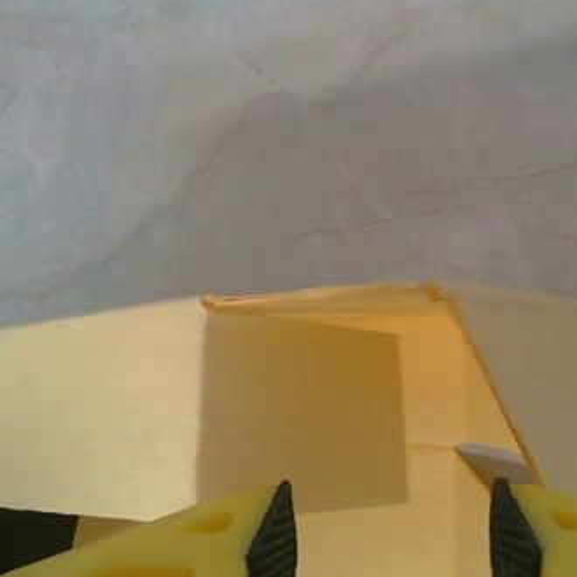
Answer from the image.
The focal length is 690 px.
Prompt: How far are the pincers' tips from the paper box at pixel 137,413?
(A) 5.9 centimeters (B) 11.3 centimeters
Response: A

